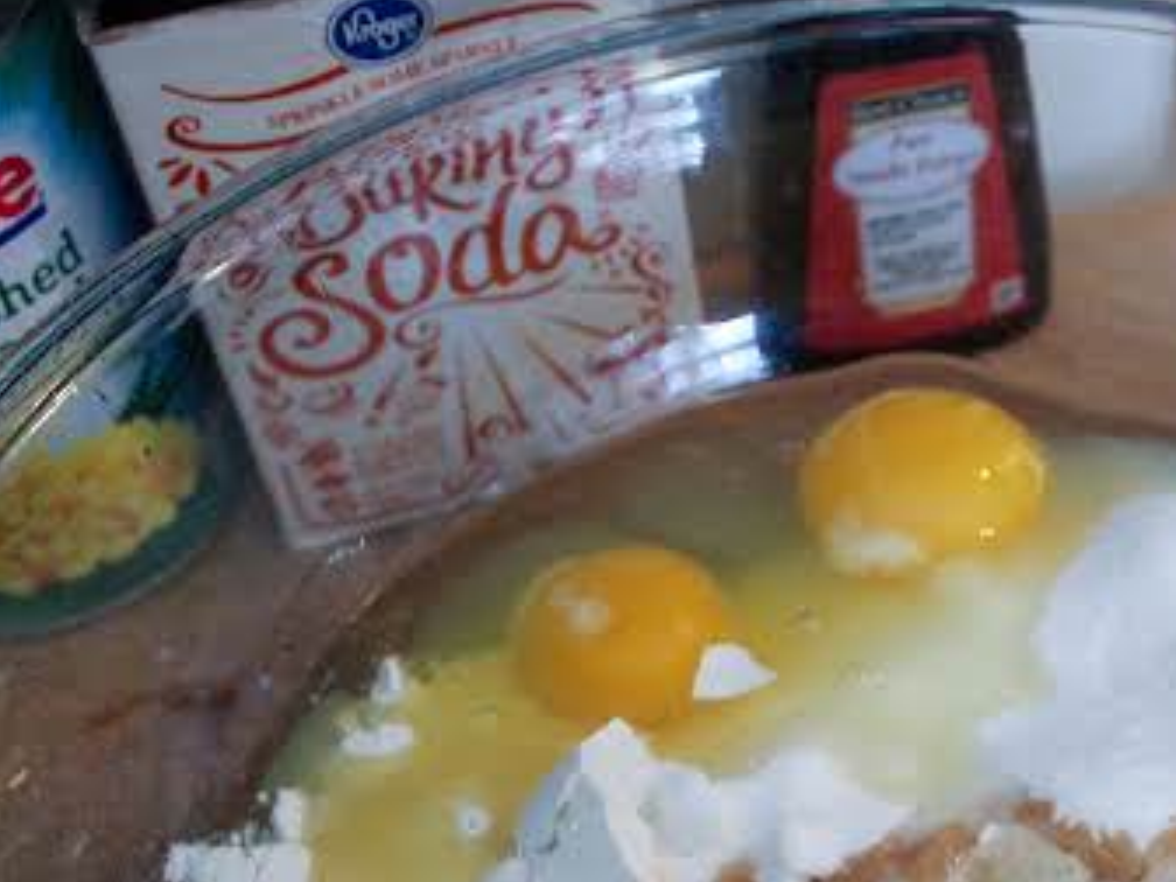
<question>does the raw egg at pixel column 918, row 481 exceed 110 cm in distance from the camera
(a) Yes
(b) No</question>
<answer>b</answer>
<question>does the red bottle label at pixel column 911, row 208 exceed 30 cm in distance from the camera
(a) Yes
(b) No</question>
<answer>a</answer>
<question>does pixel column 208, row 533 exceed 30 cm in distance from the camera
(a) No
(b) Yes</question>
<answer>b</answer>
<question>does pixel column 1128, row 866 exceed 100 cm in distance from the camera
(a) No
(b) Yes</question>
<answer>a</answer>
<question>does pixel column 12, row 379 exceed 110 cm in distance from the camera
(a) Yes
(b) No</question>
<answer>b</answer>
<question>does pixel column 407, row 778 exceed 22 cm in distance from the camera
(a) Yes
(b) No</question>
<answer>a</answer>
